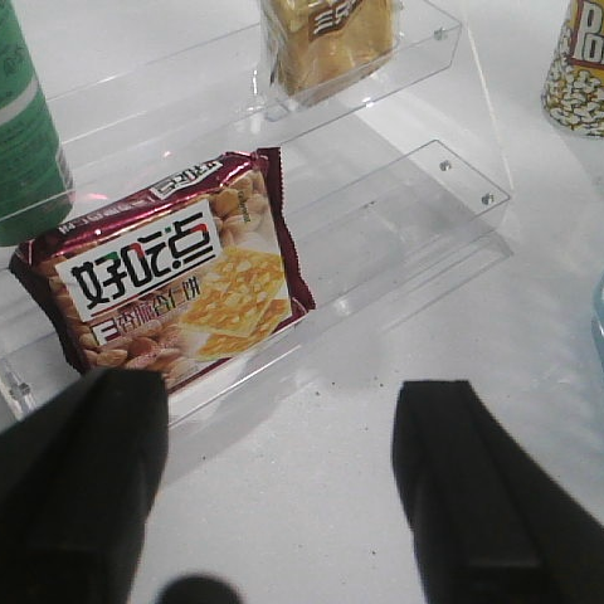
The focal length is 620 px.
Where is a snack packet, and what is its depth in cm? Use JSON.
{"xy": [171, 279], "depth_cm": 32.0}
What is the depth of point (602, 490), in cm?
34.9
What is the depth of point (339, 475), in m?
0.35
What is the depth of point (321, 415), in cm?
37.3
